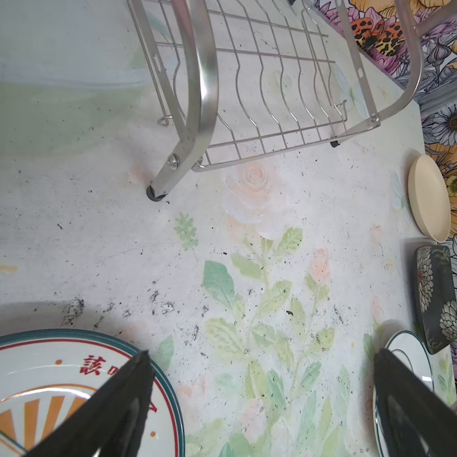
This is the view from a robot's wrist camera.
fingertips to the dish rack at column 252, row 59, forward component along the gripper's pointing direction only?
1) 34 cm
2) 23 cm
-> 1
Find the gripper displacement, left-right and up-down in the camera view, that aligns it with the dish rack.
1) 1 cm left; 11 cm down
2) 1 cm left; 11 cm up
-> 2
